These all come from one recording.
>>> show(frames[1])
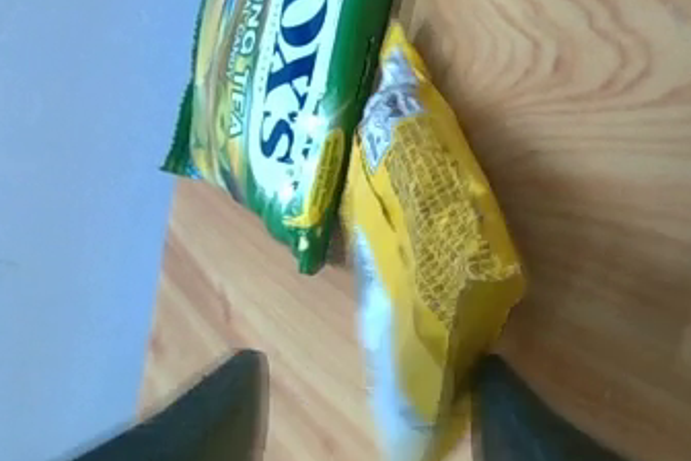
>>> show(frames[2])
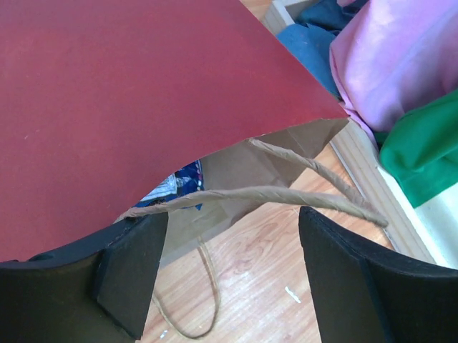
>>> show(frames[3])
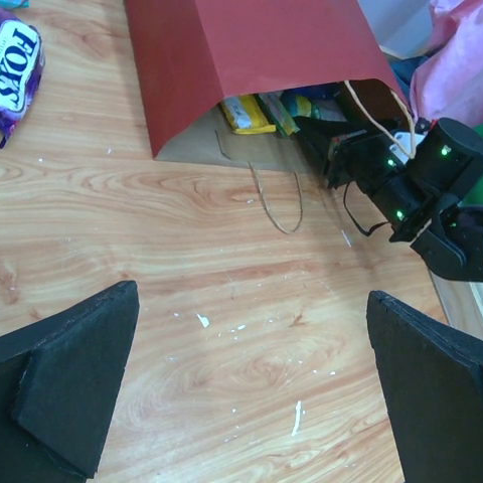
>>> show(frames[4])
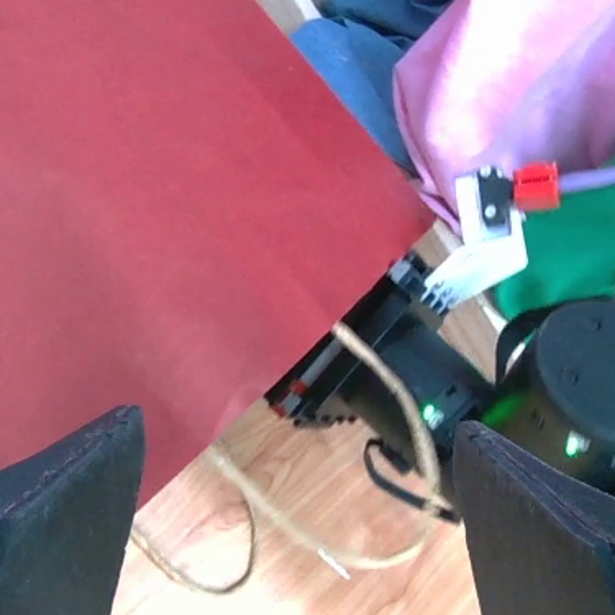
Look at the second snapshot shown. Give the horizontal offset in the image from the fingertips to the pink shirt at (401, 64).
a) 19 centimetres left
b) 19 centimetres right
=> b
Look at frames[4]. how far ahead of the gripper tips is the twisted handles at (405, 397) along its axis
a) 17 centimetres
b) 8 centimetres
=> b
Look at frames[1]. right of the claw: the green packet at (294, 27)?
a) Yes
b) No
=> b
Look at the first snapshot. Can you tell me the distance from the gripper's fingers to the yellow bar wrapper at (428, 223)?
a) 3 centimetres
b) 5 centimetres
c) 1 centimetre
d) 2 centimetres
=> a
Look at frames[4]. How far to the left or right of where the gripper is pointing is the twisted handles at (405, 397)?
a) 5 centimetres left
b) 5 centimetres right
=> b
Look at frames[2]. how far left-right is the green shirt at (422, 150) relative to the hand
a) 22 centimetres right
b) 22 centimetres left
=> a
